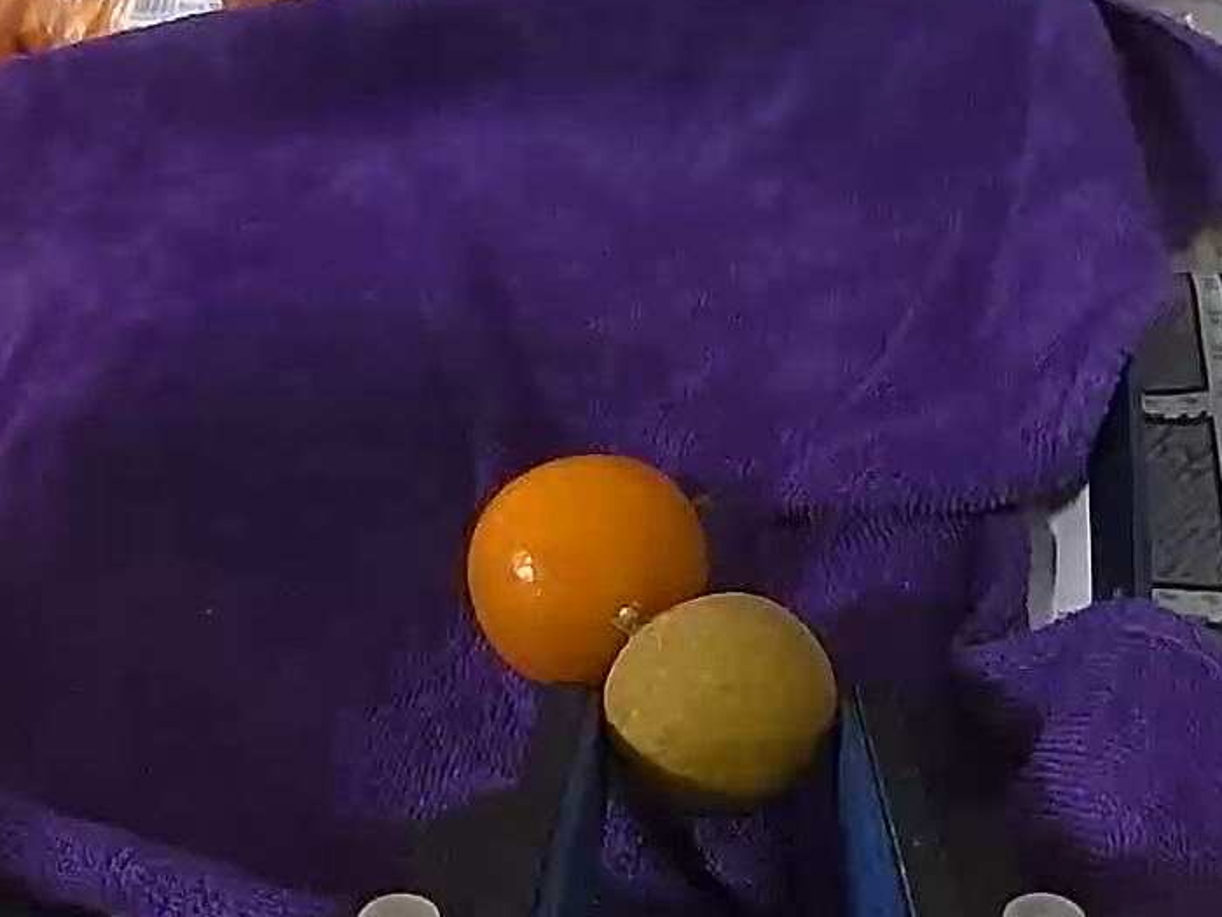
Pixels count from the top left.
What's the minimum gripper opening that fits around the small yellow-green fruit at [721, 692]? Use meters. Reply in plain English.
Edge to edge, the small yellow-green fruit at [721, 692] spans 0.024m.
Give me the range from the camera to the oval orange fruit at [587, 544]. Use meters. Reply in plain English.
The oval orange fruit at [587, 544] appears at a camera distance of 0.137m.
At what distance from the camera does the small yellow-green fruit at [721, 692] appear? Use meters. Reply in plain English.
The camera's distance to the small yellow-green fruit at [721, 692] comes out to 0.114m.
